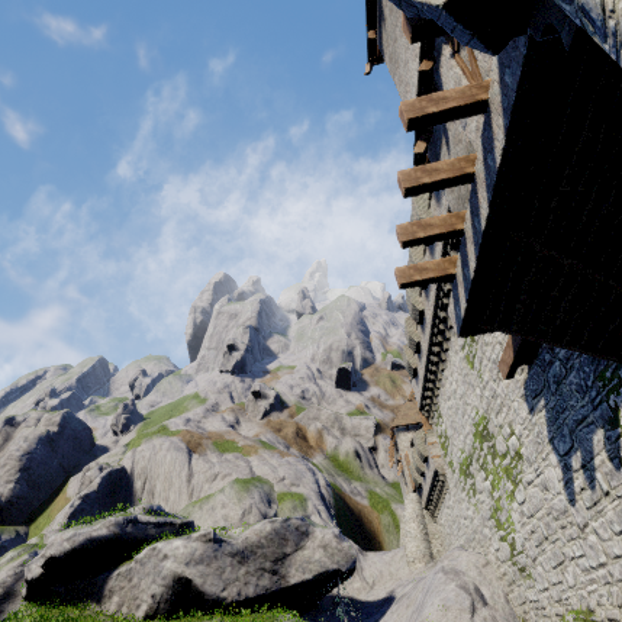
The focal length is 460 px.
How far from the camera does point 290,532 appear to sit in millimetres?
28076

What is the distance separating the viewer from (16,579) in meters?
32.0

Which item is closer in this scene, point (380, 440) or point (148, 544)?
point (148, 544)

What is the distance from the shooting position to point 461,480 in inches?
1013

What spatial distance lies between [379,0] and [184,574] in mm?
27548

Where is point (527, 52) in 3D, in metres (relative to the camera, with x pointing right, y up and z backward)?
(3.01, 3.64, -7.53)

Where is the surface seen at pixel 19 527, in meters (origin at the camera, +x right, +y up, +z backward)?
(-36.94, -27.39, -52.14)

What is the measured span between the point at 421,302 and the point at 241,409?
53083mm

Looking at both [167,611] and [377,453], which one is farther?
[377,453]

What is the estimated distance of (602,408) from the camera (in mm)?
11318

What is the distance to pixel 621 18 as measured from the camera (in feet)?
11.5

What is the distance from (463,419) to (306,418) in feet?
159

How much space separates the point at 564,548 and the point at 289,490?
112 ft

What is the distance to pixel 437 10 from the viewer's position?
5178mm

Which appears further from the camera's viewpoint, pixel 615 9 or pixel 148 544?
pixel 148 544

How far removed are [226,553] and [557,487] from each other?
1804cm

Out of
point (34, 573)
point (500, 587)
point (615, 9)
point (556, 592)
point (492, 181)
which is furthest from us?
point (34, 573)

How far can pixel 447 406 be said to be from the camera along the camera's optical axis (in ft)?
86.3

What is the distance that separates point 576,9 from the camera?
4.12m

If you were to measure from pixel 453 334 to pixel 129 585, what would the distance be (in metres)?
21.4

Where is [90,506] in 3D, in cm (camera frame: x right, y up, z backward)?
(-2296, -2040, -4396)

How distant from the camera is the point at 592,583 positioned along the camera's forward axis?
12951 millimetres

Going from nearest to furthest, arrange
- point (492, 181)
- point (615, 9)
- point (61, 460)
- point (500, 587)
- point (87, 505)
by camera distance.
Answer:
point (615, 9) < point (492, 181) < point (500, 587) < point (87, 505) < point (61, 460)
